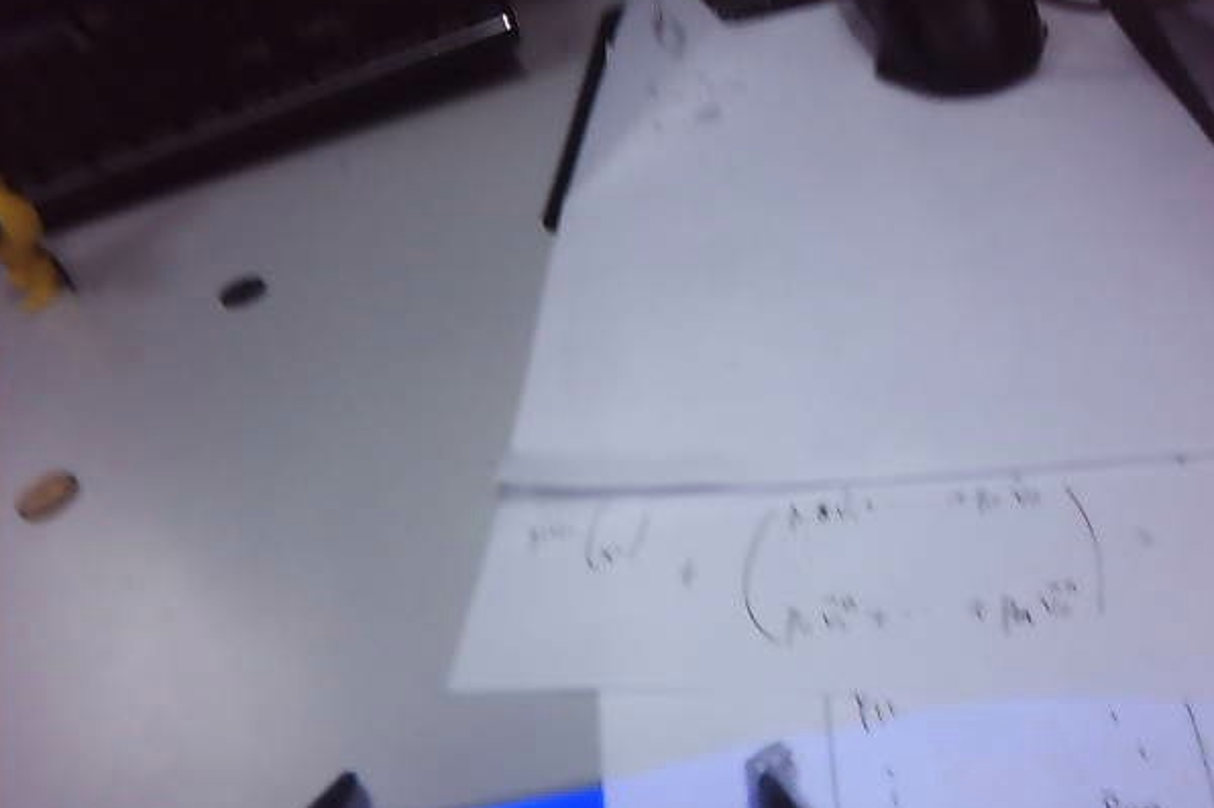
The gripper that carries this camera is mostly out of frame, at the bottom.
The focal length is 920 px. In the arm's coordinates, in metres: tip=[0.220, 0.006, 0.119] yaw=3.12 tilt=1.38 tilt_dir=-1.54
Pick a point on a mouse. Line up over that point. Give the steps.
Mouse: at (956, 31)
Going straight down, the gripper lands: below the picture
Error right in the picture ~ 0.112 m
Error up in the picture ~ 0.343 m
Picture right, in the arm's axes = (cos(yaw), sin(yaw)) = (cos(3.12), sin(3.12)) = (-1.000, 0.022)
Picture up, in the arm's axes = (-sin(yaw), cos(yaw)) = (-0.022, -1.000)
Move = error right * picture right + error up * picture up = 0.112 * (-1.000, 0.022) + 0.343 * (-0.022, -1.000) = (-0.120, -0.341) m
New position = tip + move = (0.220, 0.006) + (-0.120, -0.341) = (0.100, -0.335) m
Length of the move = sqrt((-0.120)**2 + (-0.341)**2) = 0.361 m
Already lined up (within 0.02 m)? 0.361 >= 0.02, so no
